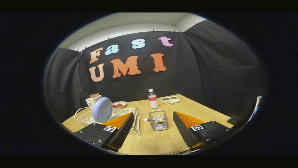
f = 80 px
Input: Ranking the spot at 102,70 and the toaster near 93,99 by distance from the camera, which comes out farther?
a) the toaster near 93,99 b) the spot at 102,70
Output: b)
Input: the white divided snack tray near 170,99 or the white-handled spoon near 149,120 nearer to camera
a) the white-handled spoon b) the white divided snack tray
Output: a)
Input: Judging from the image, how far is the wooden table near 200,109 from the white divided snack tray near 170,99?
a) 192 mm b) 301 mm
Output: b)
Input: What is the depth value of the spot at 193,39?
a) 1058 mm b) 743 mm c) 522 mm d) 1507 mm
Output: b)
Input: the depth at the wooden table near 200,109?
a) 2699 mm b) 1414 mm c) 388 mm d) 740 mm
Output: c)
